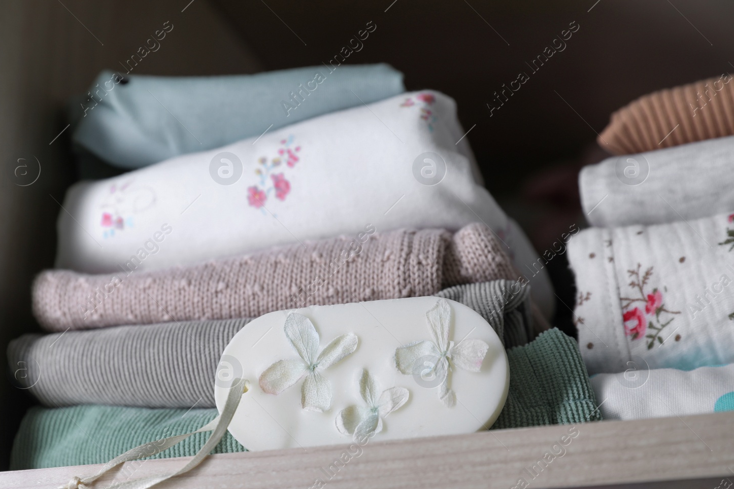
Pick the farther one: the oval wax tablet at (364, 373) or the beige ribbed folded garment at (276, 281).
the beige ribbed folded garment
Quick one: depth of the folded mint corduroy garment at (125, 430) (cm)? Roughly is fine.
roughly 30 centimeters
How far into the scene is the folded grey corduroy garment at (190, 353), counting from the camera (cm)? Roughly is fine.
roughly 30 centimeters
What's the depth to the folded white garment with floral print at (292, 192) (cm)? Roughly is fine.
roughly 33 centimeters
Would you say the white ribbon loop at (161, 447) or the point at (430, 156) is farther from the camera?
the point at (430, 156)
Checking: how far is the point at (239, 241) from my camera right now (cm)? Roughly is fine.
roughly 34 centimeters
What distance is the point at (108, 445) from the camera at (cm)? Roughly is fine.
roughly 30 centimeters
